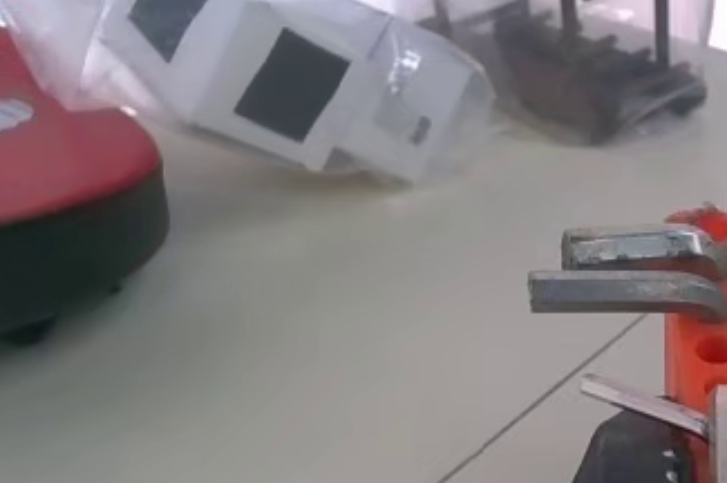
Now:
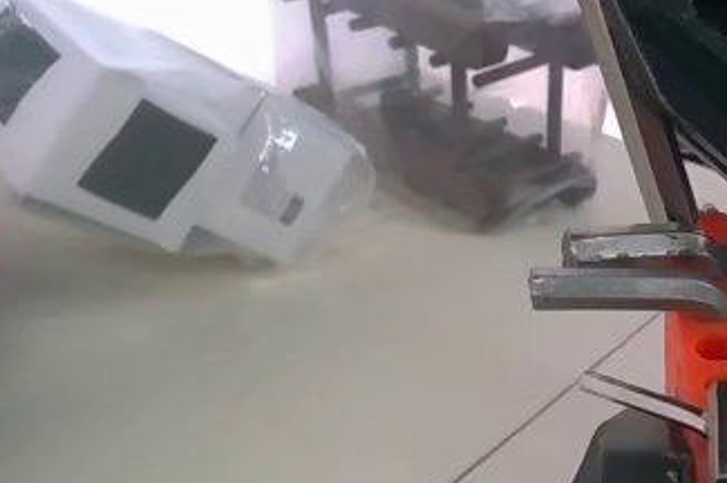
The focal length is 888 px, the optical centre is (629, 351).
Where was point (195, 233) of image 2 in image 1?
[335, 154]
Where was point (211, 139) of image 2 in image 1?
[345, 63]
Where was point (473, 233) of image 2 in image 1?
[586, 146]
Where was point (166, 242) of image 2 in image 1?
[311, 163]
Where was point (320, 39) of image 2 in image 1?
out of view
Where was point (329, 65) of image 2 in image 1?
out of view
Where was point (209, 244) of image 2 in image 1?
[347, 164]
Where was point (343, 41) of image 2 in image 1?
out of view
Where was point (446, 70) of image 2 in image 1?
out of view
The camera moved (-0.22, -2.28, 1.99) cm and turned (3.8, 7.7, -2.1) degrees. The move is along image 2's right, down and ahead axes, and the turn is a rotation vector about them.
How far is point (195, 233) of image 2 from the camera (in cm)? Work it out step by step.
Same point in image 1: (335, 154)
Lens distortion: small
Corrected for the turn = (335, 154) rotated by (-3.8, -7.7, 2.1) degrees = (207, 193)
Disparity in y = 193 − 233 = -40 px
Pixels from centre = 193 − 351 = -158 px
Depth = (focal length × move down − pixels from centre × move ahead) ÷ disparity = (888 × (-2.28) − (-158) × 1.99) ÷ (-40) = (-2024.64 − (-314.42)) ÷ (-40) = -1710.22 ÷ (-40) = 42.8 cm
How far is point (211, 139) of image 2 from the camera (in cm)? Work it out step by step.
Same point in image 1: (345, 63)
Lens distortion: small
Corrected for the turn = (345, 63) rotated by (-3.8, -7.7, 2.1) degrees = (224, 101)
Disparity in y = 101 − 139 = -38 px
Pixels from centre = 101 − 351 = -250 px
Depth = (focal length × move down − pixels from centre × move ahead) ÷ disparity = (888 × (-2.28) − (-250) × 1.99) ÷ (-38) = (-2024.64 − (-497.5)) ÷ (-38) = -1527.14 ÷ (-38) = 40.2 cm
